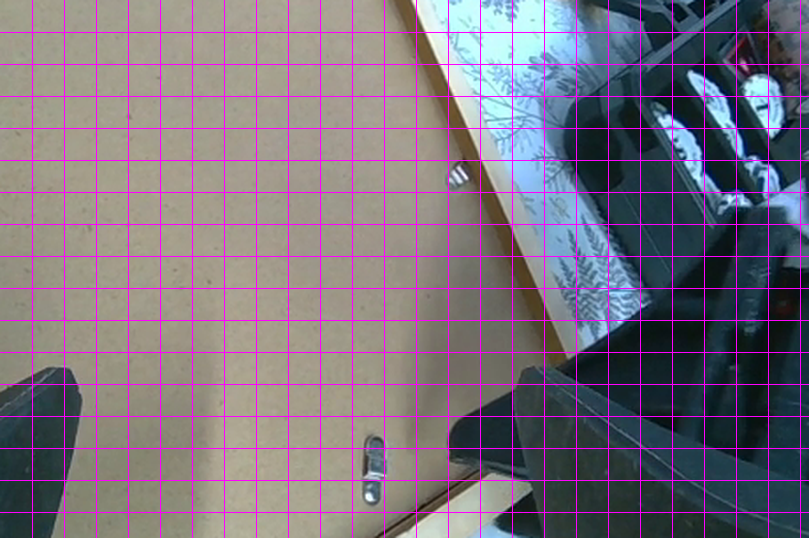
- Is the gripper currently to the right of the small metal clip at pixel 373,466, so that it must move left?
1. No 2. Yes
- 1. No
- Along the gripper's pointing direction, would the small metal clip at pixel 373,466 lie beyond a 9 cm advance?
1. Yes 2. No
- 2. No
